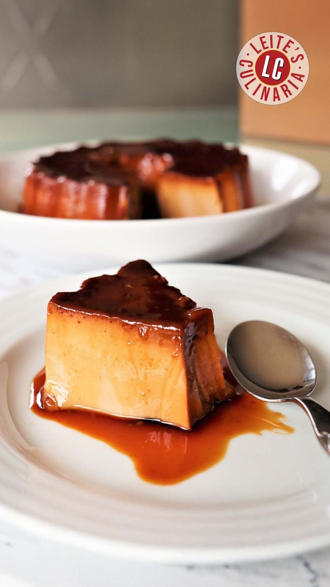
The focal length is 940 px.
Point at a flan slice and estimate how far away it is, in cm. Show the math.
Location: (133, 350)
Endpoints: (48, 327), (222, 373)
Span in the image = sqrt((222 - 48)^2 + (373 - 327)^2) = 180 px
True span ≈ 9.8 cm
Distance = focal length * true span / span in the image = 940 * 9.8 / 180 = 51.2 cm
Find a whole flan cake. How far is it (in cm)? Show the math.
Location: (138, 181)
Endpoints: (24, 186), (247, 176)
Span in the image = sqrt((247 - 24)^2 + (186 - 176)^2) = 223 px
True span ≈ 17.8 cm
Distance = focal length * true span / span in the image = 940 * 17.8 / 223 = 75.0 cm
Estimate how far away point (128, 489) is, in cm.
45.2
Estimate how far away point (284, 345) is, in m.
0.540
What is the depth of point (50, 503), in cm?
42.7
